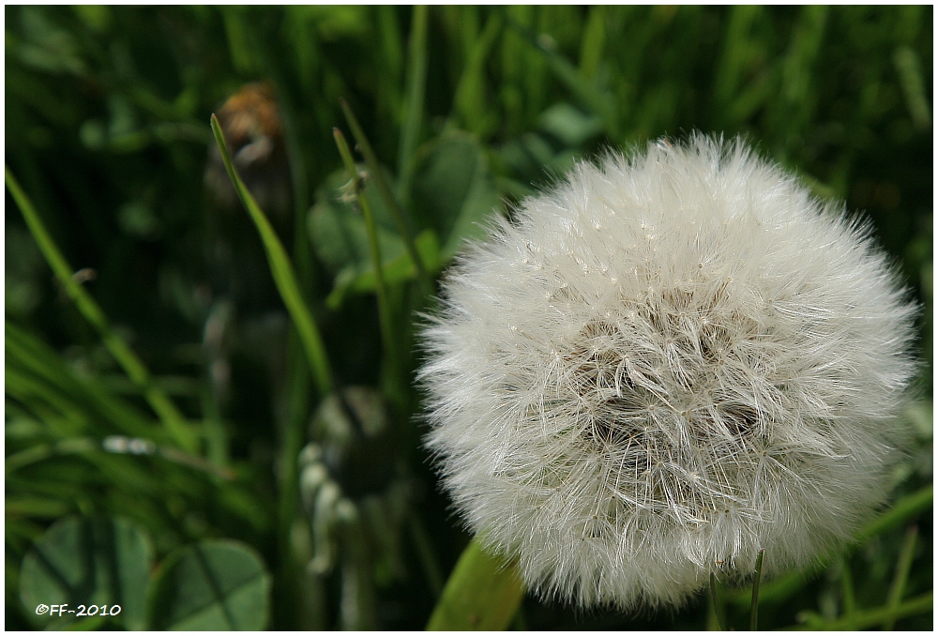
Q: I want the one farther from the camera, the green leaf @ (454, 189) or the fluffy white sphere. Reply in plain English.
A: The green leaf, it's more distant.
Q: Roughly how far is the green leaf @ (454, 189) from the fluffy white sphere @ (668, 376) in the actual scene? Reply in plain English.
A: Around 3.9 centimetres, point to point.
Q: Calculate the distance from the point at (681, 523) to the point at (49, 19). Reply in plain English.
A: Approximately 12.1 centimetres.
Q: Who's closer to the camera, the point at (681, 523) or the point at (49, 19)? Reply in plain English.
A: Closer: the point at (681, 523)
Q: is the point at (779, 534) more distant from the lens than the point at (87, 442)
Yes or no?
A: No
Q: Please compute the straight-line distance between the point at (87, 442) and the point at (779, 534). Reply in plain English.
A: I get 8.6 centimetres.
